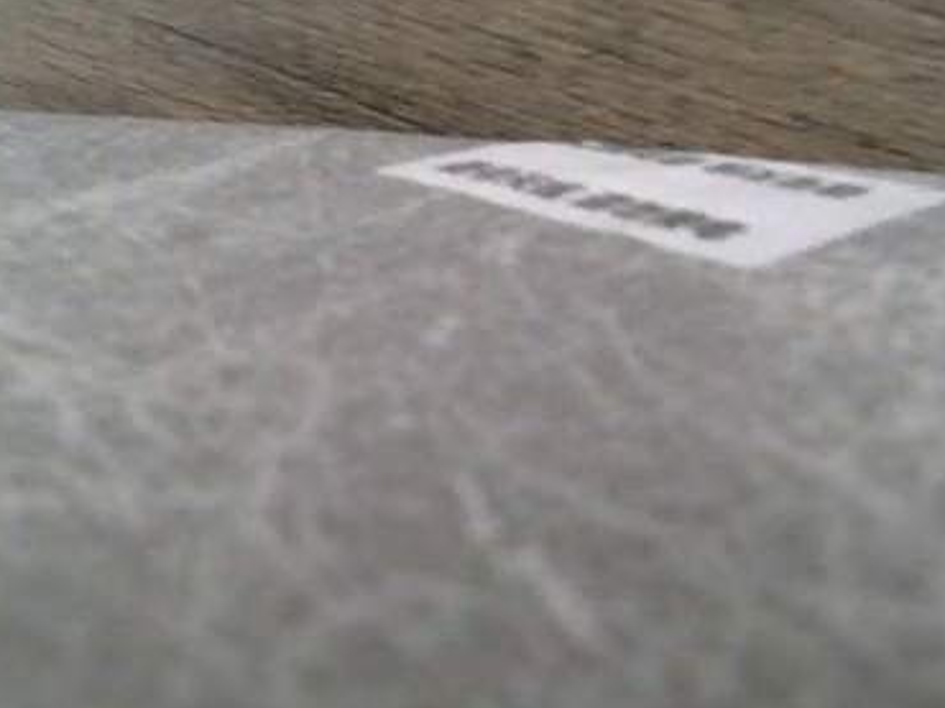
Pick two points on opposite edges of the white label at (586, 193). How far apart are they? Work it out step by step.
Physical size ~ 2.8 cm
Endpoints: (384, 169), (866, 227)
Size in pixels = sqrt((866 - 384)**2 + (227 - 169)**2) = 485 px
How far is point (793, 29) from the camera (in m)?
0.081
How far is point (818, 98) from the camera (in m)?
0.081
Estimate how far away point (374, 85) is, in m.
0.096
